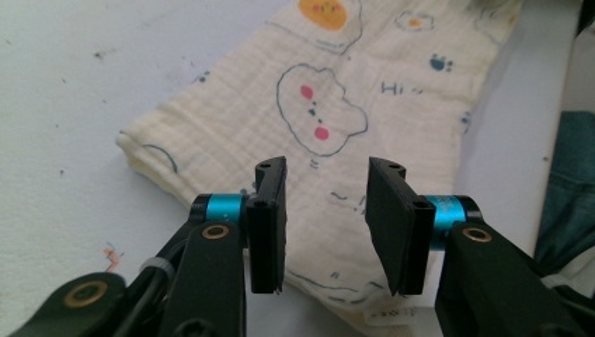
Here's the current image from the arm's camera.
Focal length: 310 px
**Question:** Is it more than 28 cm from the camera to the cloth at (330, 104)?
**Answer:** no

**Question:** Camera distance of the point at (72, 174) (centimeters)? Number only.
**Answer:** 14.4

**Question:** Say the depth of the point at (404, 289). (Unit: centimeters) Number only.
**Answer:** 7.8

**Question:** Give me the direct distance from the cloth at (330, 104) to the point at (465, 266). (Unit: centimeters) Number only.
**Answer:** 13.4

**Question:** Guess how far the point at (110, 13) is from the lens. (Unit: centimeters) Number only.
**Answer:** 21.8

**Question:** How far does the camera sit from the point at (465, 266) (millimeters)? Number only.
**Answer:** 61

